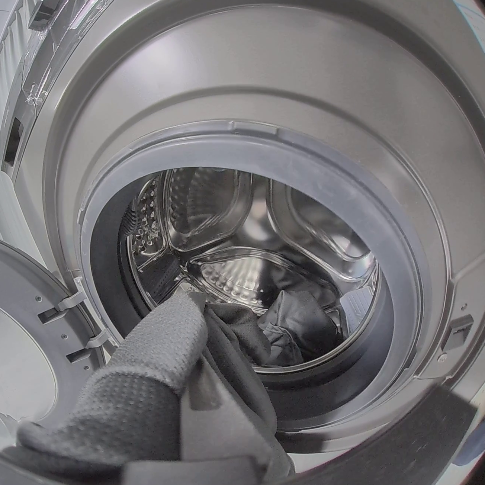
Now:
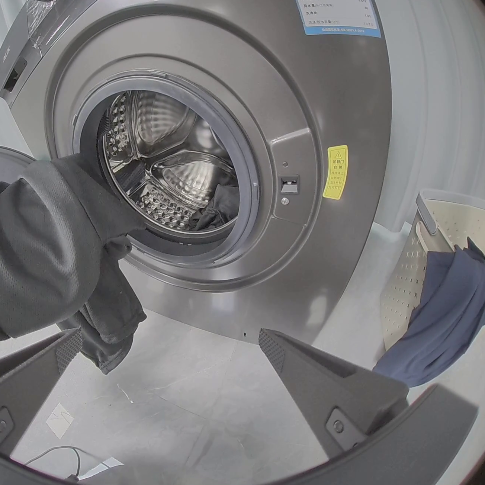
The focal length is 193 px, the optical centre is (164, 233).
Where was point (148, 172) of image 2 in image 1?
[183, 268]
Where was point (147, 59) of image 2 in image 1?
[223, 96]
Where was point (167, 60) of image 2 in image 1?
[273, 95]
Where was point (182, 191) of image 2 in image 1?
[230, 292]
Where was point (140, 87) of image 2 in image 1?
[209, 158]
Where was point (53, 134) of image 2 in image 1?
[58, 228]
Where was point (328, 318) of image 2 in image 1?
out of view
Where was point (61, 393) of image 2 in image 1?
out of view
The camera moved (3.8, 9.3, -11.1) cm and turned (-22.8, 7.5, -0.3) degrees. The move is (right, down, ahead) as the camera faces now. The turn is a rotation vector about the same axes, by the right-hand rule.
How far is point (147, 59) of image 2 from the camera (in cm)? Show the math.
Same point in image 1: (223, 96)
Lens distortion: too large to triangulate
Depth ≈ 16.2 cm
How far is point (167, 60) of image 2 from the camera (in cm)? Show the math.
Same point in image 1: (273, 95)
Lens distortion: too large to triangulate
Depth ≈ 15.5 cm
